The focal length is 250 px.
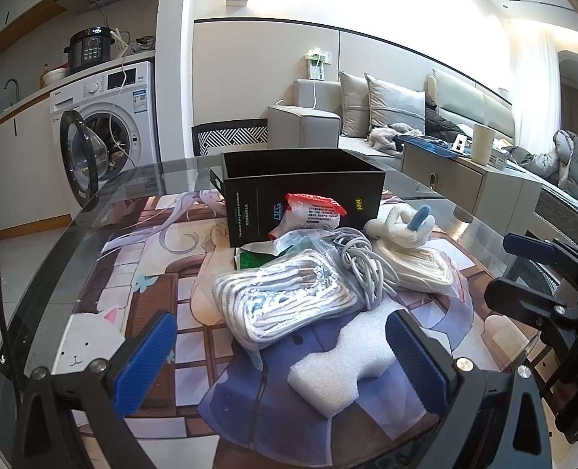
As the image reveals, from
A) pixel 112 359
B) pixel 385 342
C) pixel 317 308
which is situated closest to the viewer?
pixel 112 359

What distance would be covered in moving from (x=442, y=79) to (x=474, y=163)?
1.679 metres

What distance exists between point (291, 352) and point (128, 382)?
115 mm

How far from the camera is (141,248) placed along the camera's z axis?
246 mm

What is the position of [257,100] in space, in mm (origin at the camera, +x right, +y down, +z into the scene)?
(-209, -930, 1541)

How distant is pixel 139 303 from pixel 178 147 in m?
1.123

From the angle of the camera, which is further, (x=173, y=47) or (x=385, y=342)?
(x=173, y=47)

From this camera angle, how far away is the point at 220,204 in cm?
34.6

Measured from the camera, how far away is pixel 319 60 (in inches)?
55.88

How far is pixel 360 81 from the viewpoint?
1.353 metres

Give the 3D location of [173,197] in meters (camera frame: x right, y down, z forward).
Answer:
(-0.186, -0.061, 0.369)

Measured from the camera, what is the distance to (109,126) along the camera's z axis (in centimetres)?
88.7

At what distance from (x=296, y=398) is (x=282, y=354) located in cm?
3.4

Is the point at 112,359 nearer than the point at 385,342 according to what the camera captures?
Yes

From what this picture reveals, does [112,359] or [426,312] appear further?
[426,312]

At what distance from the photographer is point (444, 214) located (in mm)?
358

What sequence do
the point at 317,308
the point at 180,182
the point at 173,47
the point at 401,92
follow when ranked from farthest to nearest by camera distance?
the point at 401,92 > the point at 173,47 > the point at 180,182 > the point at 317,308

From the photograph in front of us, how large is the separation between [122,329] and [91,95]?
1.247 m

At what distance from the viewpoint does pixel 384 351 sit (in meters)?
0.133

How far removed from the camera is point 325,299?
0.568 ft

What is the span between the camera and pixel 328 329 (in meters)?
0.173

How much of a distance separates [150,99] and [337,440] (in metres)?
1.297

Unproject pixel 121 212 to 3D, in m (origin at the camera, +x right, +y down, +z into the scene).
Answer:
(-0.262, -0.036, 0.326)
